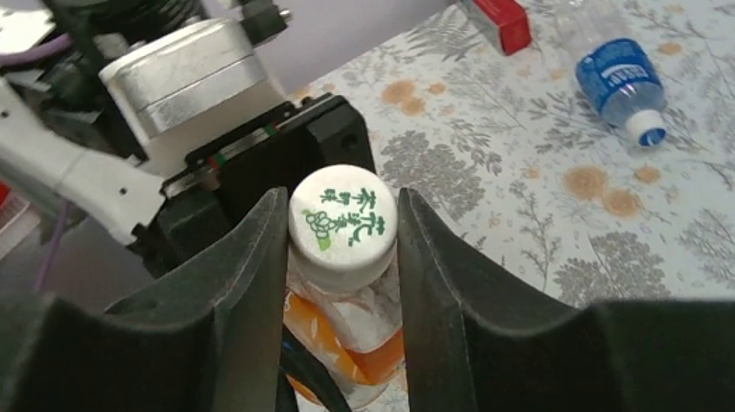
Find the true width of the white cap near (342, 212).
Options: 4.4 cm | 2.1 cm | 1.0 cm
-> 2.1 cm
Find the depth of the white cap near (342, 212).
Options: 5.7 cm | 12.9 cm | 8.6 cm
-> 12.9 cm
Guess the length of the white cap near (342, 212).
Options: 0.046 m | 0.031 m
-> 0.031 m
